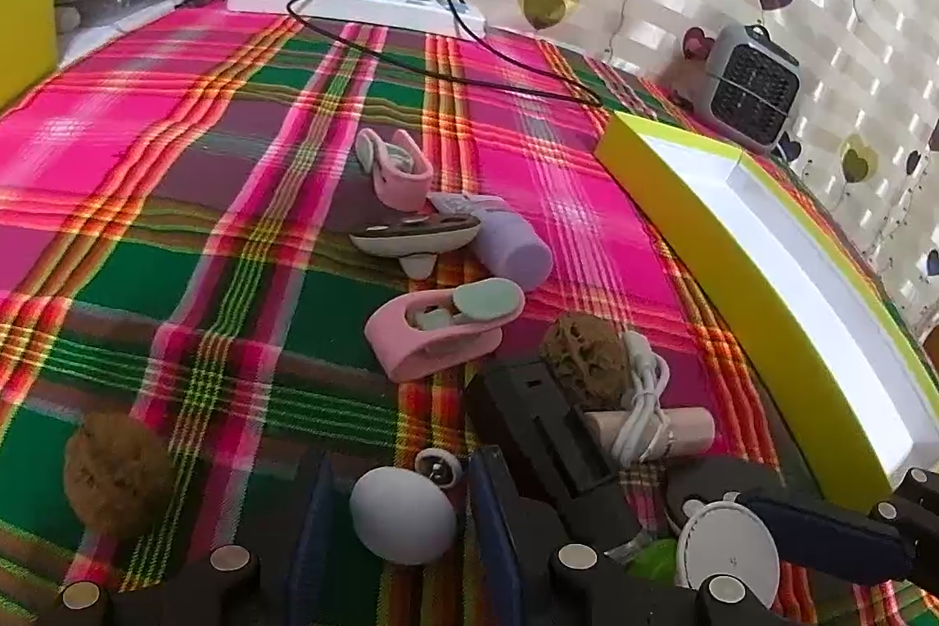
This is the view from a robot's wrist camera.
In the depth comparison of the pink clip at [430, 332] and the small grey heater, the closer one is the pink clip.
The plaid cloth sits 16.9 centimetres from the camera.
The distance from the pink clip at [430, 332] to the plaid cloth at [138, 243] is 11.5 centimetres.
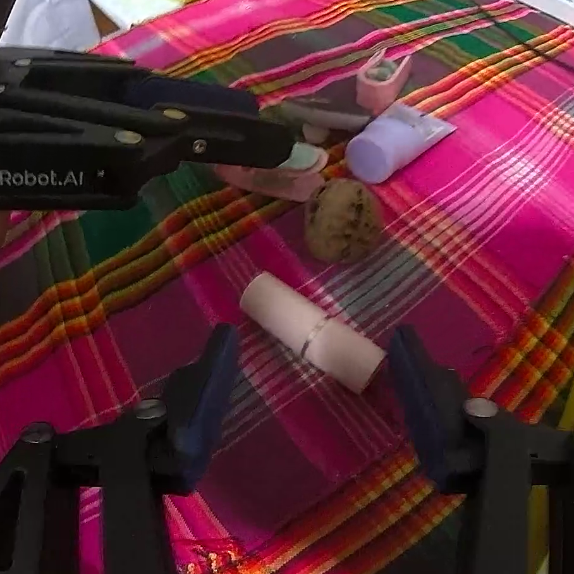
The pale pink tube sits 11.7 centimetres from the camera.
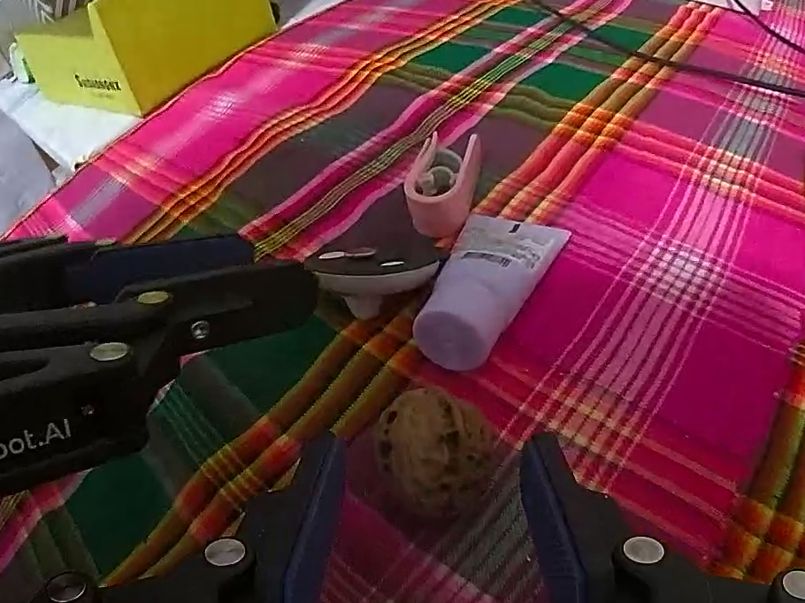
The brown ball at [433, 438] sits 11.9 centimetres from the camera.
